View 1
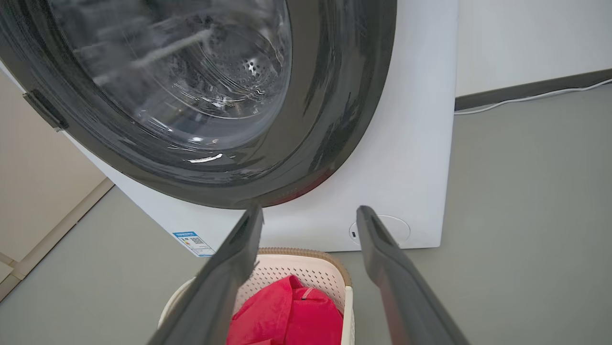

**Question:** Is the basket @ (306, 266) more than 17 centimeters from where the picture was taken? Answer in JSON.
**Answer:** {"answer": true}

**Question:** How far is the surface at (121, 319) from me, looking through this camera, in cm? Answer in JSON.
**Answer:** {"answer_cm": 53.7}

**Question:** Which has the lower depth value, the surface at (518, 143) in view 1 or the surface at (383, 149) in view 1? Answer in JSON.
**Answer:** {"answer": "surface at (383, 149) in view 1"}

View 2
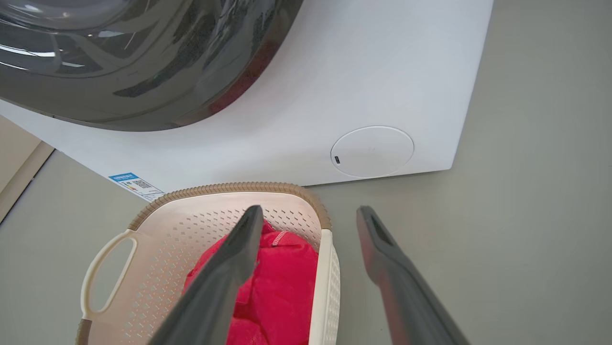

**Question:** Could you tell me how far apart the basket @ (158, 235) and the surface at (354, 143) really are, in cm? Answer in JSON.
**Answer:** {"answer_cm": 29.6}

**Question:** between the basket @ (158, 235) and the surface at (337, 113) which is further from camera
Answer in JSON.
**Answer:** {"answer": "basket @ (158, 235)"}

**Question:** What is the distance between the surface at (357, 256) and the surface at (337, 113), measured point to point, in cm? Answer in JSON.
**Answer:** {"answer_cm": 19.2}

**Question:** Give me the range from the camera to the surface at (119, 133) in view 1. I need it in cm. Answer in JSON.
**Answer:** {"answer_cm": 34.5}

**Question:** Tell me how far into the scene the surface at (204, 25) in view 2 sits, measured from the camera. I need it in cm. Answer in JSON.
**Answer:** {"answer_cm": 15.8}

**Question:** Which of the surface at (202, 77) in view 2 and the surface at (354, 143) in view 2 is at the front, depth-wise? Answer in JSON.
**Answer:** {"answer": "surface at (202, 77) in view 2"}

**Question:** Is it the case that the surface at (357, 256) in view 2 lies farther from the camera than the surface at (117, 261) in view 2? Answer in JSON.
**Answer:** {"answer": false}

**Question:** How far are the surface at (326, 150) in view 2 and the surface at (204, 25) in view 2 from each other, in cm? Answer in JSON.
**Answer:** {"answer_cm": 19.1}

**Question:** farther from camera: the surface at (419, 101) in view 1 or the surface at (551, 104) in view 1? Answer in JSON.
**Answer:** {"answer": "surface at (551, 104) in view 1"}

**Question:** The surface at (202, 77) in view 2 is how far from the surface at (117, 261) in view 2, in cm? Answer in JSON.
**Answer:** {"answer_cm": 47.8}

